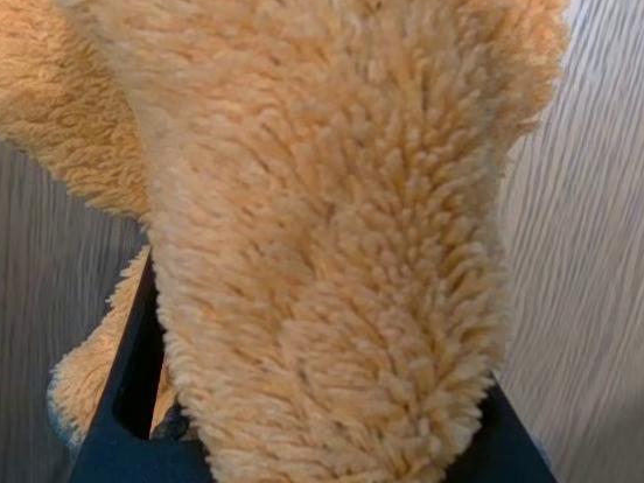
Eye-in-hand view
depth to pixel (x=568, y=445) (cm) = 54.5
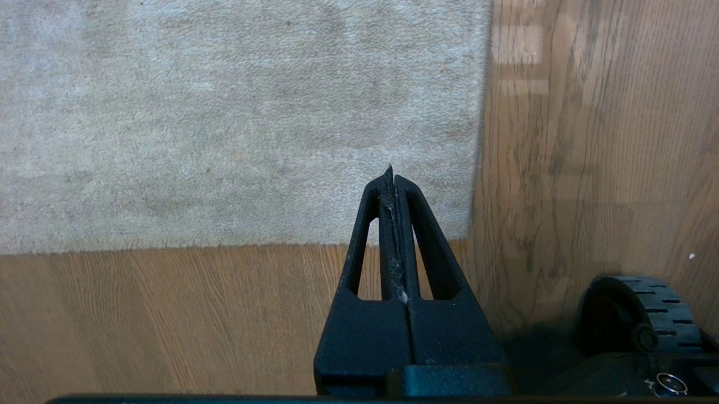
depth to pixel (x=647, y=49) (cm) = 40.8
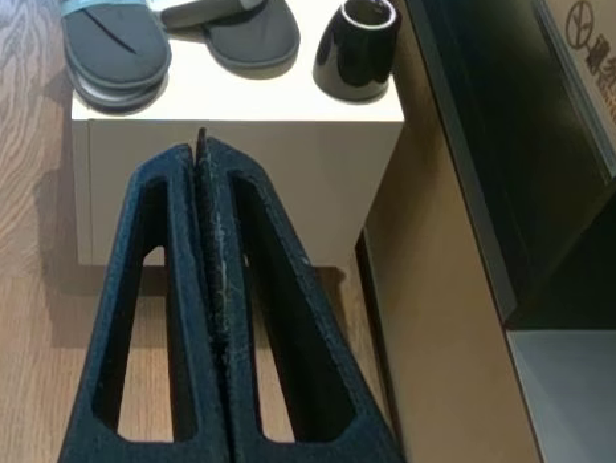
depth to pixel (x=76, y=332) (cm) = 122.0
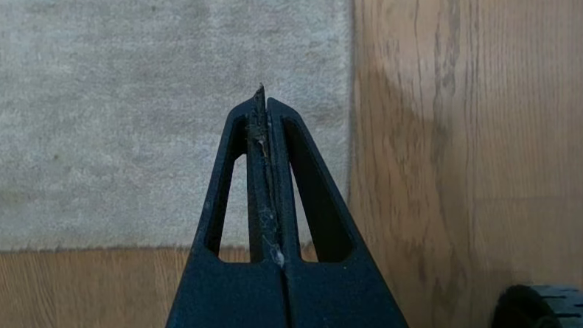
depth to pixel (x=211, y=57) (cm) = 53.0
